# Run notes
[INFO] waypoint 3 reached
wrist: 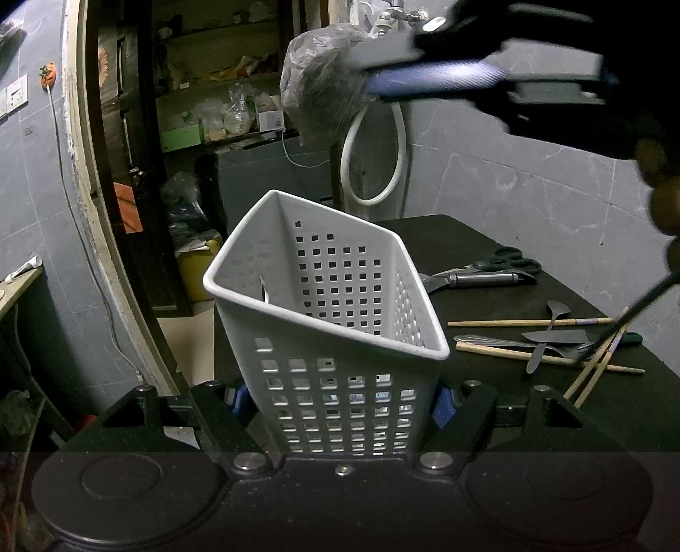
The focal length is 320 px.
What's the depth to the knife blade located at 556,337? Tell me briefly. 29.6 cm or so.
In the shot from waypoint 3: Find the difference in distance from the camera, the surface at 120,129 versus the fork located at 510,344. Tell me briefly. That's about 76.5 cm.
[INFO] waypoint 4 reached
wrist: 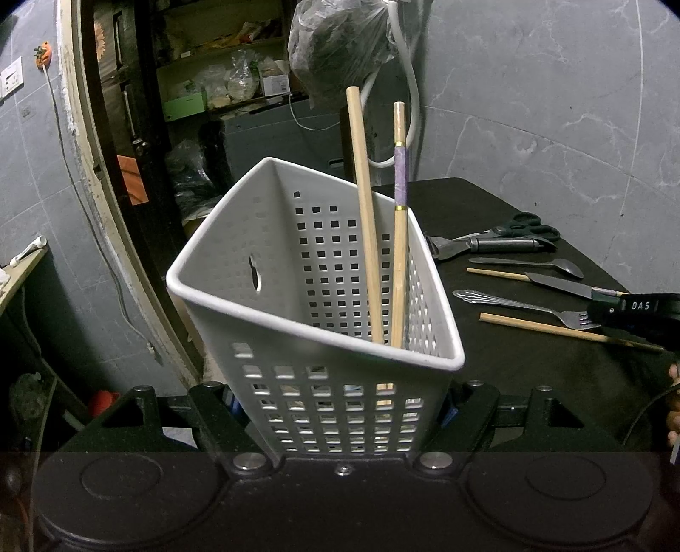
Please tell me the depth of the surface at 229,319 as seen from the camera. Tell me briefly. The surface at 229,319 sits about 8.4 cm away.
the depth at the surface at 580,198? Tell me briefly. It's roughly 35.0 cm from the lens.
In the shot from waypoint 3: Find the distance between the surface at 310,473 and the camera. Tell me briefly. Somewhere near 5.7 cm.
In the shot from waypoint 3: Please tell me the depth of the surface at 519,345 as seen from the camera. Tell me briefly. I'd say 29.5 cm.
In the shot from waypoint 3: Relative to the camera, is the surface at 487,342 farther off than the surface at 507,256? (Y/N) N
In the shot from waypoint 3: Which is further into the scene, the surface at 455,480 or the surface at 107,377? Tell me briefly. The surface at 107,377 is farther.
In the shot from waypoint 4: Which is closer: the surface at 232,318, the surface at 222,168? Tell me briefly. The surface at 232,318 is the nearer one.
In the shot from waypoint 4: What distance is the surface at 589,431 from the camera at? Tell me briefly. 6.2 cm, roughly.
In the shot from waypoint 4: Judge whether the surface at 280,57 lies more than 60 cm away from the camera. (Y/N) Y
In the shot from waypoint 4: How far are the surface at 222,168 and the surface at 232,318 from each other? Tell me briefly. Best guess: 170.4 cm.
